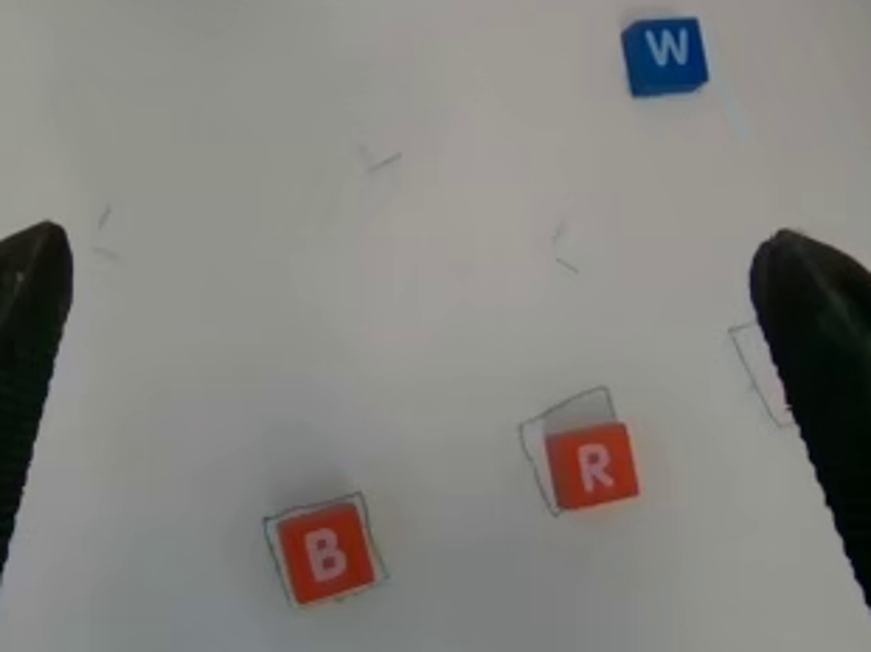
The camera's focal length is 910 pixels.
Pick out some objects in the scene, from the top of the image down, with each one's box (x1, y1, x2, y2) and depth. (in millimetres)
1. blue letter block: [624, 20, 711, 98], 383 mm
2. red letter block: [545, 422, 638, 509], 355 mm
3. red letter block: [273, 500, 379, 607], 332 mm

